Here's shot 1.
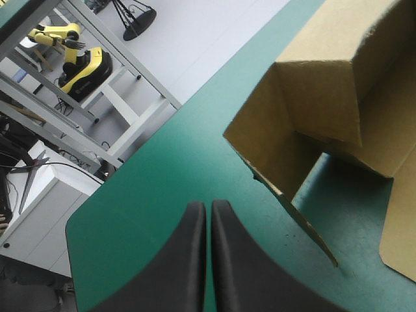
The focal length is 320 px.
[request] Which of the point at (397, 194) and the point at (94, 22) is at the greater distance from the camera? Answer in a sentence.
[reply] Given the point at (397, 194) and the point at (94, 22), the farther one from the lens is the point at (94, 22).
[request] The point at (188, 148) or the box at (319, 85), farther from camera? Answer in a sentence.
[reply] Comparing the box at (319, 85) and the point at (188, 148), the more distant object is the point at (188, 148).
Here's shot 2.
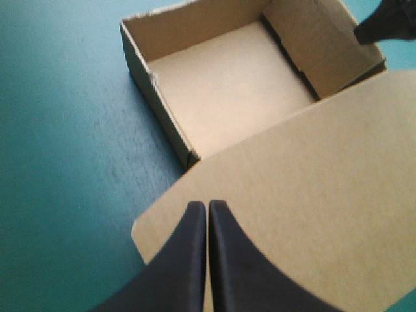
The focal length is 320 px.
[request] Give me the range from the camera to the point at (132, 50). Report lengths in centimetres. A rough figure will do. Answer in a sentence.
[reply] Looking through the camera, the point at (132, 50) is about 37 centimetres away.
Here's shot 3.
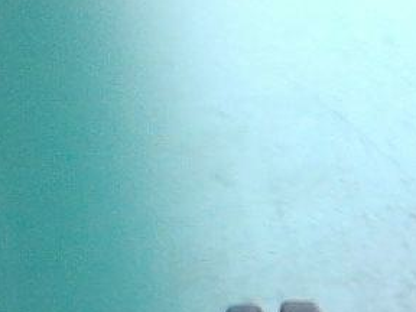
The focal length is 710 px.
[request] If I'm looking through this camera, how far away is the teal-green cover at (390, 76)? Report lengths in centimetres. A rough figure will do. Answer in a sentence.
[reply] The teal-green cover at (390, 76) sits 47 centimetres from the camera.
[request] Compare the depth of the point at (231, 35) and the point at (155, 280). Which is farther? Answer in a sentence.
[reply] Between the point at (155, 280) and the point at (231, 35), the one that lies farther from the camera is the point at (231, 35).
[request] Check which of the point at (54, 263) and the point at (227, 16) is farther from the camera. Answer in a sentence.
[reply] Of the point at (54, 263) and the point at (227, 16), the one with the larger depth is the point at (227, 16).
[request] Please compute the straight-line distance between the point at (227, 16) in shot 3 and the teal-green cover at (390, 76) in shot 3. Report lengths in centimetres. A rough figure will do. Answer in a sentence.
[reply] The segment joining the point at (227, 16) in shot 3 and the teal-green cover at (390, 76) in shot 3 has a length of 13 centimetres.
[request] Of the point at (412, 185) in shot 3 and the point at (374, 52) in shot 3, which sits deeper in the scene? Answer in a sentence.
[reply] For the point at (412, 185) in shot 3 versus the point at (374, 52) in shot 3, the deeper object is the point at (374, 52) in shot 3.
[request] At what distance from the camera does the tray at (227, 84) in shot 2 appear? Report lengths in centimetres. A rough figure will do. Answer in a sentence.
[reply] The z-distance from the camera to the tray at (227, 84) in shot 2 is 49 centimetres.
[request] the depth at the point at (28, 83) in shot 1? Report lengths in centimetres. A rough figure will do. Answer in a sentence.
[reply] The z-distance from the camera to the point at (28, 83) in shot 1 is 334 centimetres.
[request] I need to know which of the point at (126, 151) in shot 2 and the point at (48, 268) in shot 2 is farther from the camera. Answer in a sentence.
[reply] Of the point at (126, 151) in shot 2 and the point at (48, 268) in shot 2, the one with the larger depth is the point at (126, 151) in shot 2.
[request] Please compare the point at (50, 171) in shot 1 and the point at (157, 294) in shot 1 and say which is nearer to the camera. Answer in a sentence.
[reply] Comparing how far the point at (50, 171) in shot 1 and the point at (157, 294) in shot 1 are from the camera, the nearer is the point at (157, 294) in shot 1.
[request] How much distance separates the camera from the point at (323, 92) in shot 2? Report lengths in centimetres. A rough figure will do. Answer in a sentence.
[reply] In camera coordinates, the point at (323, 92) in shot 2 has a depth of 48 centimetres.
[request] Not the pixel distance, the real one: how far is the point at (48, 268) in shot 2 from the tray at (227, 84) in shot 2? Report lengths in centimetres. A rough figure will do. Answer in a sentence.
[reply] The direct distance between the point at (48, 268) in shot 2 and the tray at (227, 84) in shot 2 works out to 34 centimetres.
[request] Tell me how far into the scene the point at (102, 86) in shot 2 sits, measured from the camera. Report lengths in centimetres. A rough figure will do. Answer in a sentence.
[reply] From the lens, the point at (102, 86) in shot 2 is about 46 centimetres away.
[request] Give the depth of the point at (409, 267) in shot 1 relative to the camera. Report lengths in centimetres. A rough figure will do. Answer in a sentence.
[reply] The point at (409, 267) in shot 1 has a depth from the camera of 33 centimetres.
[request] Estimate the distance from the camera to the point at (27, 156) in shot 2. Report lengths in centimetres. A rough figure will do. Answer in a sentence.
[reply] The photo places the point at (27, 156) in shot 2 at a depth of 41 centimetres.
